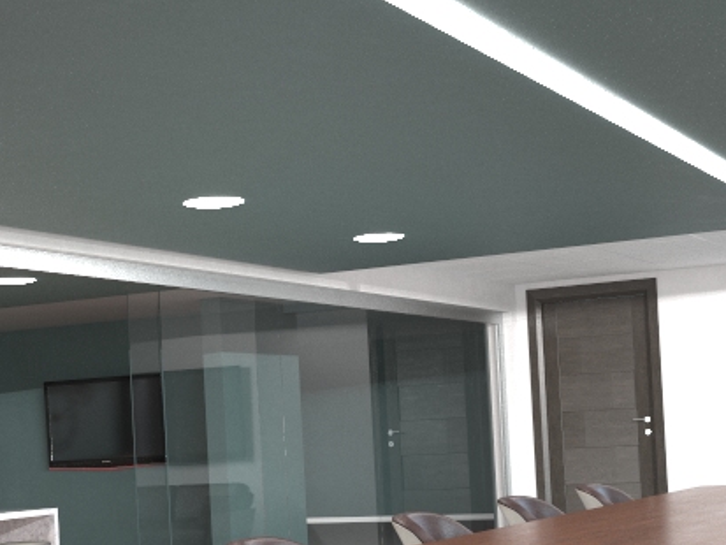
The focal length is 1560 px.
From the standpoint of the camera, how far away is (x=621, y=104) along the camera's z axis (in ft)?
15.9

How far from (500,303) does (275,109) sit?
764 centimetres

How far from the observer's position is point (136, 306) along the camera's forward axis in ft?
25.4

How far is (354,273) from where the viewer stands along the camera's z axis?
984 centimetres

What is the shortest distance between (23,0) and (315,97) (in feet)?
4.22

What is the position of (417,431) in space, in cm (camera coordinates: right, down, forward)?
(37, 110, 1073)

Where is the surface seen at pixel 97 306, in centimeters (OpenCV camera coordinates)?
(-217, 28, 1268)

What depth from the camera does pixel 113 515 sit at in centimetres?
1400

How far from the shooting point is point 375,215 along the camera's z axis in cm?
700

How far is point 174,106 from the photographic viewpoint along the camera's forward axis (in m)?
4.54

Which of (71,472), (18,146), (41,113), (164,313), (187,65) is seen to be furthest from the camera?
(71,472)

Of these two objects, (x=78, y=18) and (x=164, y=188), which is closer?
(x=78, y=18)

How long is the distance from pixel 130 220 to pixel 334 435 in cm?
322

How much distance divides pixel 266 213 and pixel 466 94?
2256 millimetres

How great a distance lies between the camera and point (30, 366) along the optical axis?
1451 centimetres

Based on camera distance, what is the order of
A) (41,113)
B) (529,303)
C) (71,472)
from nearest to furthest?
(41,113) → (529,303) → (71,472)

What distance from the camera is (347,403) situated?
32.1 feet

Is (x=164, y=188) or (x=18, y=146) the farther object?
(x=164, y=188)

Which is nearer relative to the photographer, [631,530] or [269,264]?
[631,530]

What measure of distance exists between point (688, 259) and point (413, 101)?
6.97 meters

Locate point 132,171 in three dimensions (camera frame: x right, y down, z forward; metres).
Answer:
(-0.82, -0.36, 5.54)

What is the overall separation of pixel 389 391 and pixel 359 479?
2.54ft

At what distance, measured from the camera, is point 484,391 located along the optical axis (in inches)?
470
